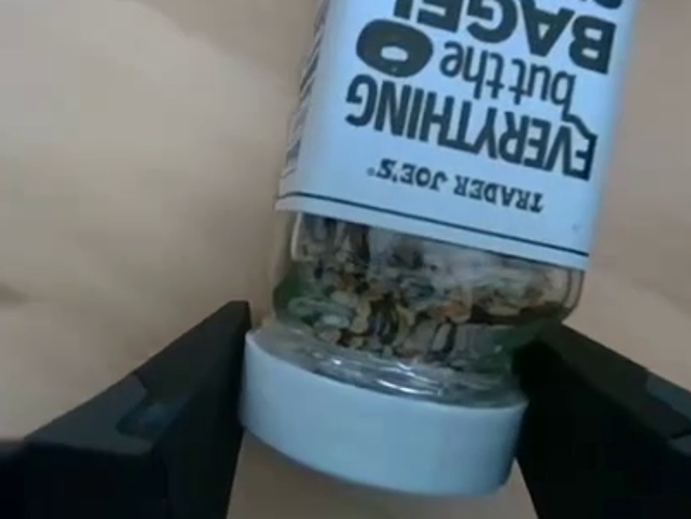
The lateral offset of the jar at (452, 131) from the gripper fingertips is 0.7 centimeters right.
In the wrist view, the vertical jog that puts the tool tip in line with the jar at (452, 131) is 4.2 centimeters up.
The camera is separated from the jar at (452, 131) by 7.4 centimeters.
